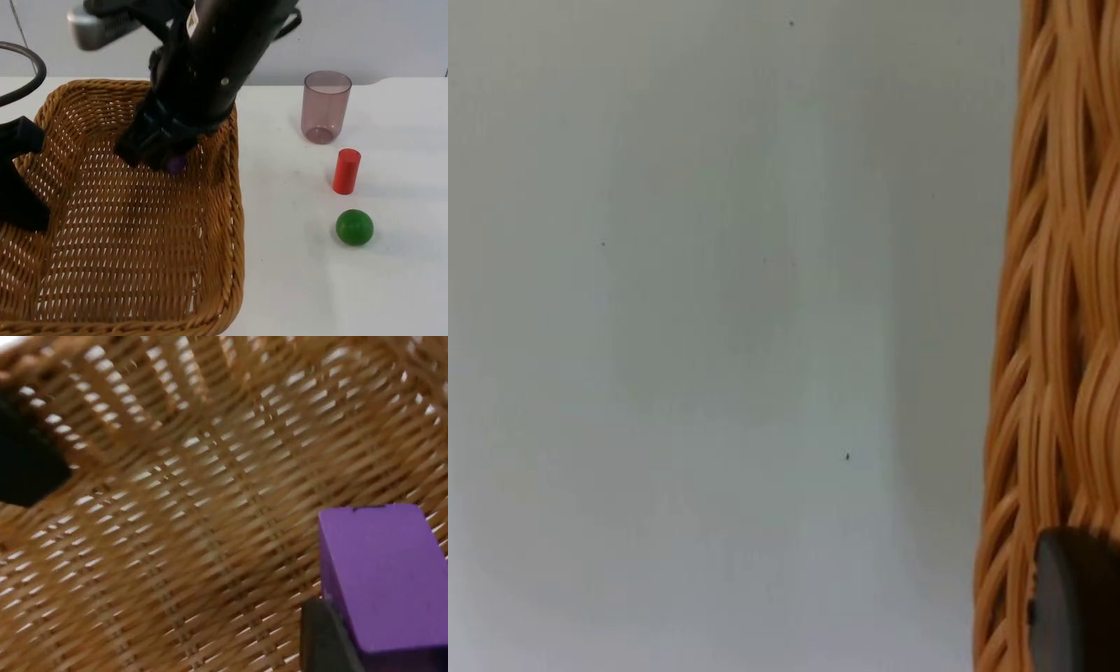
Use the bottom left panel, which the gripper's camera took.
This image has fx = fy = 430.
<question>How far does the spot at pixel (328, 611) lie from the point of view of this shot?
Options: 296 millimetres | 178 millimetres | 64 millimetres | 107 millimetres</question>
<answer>107 millimetres</answer>
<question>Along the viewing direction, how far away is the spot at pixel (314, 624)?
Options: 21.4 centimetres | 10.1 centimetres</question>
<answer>10.1 centimetres</answer>
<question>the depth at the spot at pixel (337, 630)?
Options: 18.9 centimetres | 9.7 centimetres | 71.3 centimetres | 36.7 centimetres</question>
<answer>9.7 centimetres</answer>
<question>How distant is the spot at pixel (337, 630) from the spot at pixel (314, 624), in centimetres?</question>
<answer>0.6 centimetres</answer>
